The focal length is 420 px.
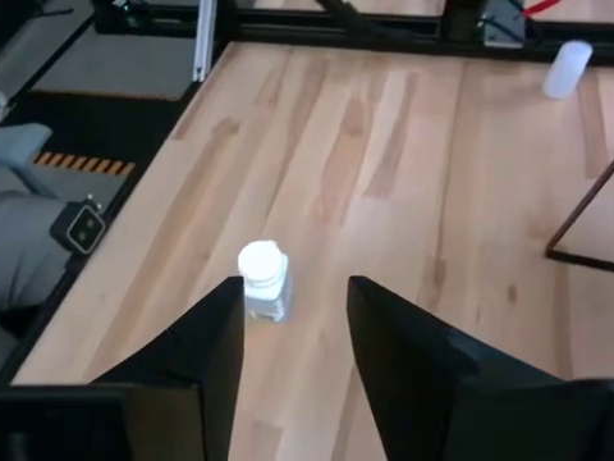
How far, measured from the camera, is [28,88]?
2281mm

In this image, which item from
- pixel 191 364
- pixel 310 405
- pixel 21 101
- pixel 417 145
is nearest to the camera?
pixel 191 364

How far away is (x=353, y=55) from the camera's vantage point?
0.66 metres

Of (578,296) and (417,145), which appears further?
(417,145)

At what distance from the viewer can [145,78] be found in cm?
223.0

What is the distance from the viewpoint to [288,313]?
41.9cm

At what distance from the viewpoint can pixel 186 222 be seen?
49.2 centimetres

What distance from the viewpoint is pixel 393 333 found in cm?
7.9

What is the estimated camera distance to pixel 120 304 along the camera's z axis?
43.4cm

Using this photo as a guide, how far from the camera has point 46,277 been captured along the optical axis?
2.310 ft

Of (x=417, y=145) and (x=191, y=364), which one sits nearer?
(x=191, y=364)

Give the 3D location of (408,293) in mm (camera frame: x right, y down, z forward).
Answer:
(99, 62, 423)

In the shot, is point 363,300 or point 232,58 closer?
point 363,300

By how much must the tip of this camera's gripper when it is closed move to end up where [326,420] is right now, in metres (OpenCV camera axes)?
(0.017, 0.145, 0.251)

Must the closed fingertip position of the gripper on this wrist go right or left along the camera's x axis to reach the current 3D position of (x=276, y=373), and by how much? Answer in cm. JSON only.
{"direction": "left", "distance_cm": 2.8}

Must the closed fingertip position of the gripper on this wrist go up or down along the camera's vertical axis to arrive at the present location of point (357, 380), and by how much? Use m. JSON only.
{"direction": "down", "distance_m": 0.116}

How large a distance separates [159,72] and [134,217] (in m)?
2.05

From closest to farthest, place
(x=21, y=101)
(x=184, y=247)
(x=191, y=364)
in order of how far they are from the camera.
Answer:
(x=191, y=364)
(x=184, y=247)
(x=21, y=101)

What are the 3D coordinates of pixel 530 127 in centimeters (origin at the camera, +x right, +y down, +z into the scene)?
(27.2, -12.7, 53.9)

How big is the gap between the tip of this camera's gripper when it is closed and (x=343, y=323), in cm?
31.0

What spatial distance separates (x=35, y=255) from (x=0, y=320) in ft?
0.49

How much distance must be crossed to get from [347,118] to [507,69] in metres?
0.24

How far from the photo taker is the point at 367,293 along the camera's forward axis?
95mm

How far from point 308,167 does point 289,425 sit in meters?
0.30

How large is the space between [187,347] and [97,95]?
2507 mm

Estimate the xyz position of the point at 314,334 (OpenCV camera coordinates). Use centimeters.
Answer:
(0.6, 10.0, 40.4)

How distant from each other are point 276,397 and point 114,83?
2336 mm
